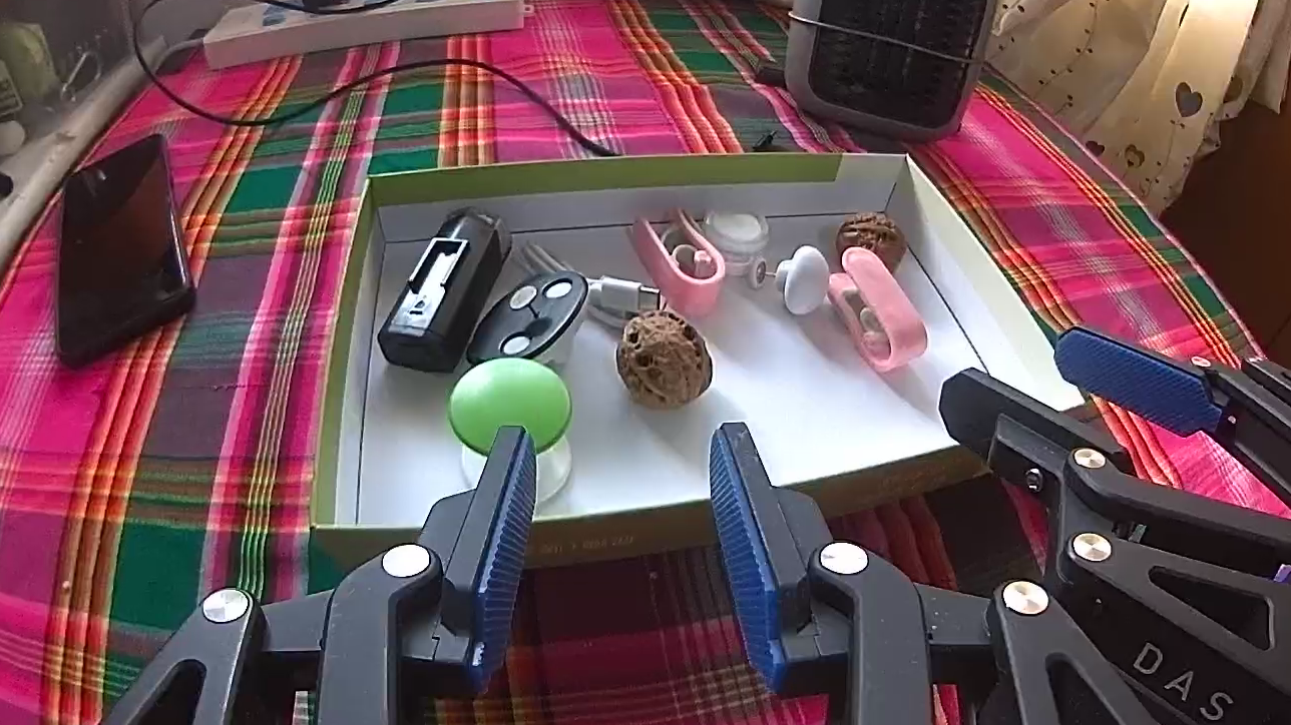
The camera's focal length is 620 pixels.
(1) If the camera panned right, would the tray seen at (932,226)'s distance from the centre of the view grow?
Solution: no
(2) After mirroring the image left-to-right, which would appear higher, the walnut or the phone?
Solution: the phone
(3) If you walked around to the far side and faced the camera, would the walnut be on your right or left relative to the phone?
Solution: left
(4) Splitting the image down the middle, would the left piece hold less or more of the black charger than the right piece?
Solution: more
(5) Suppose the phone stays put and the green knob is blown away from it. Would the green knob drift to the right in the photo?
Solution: yes
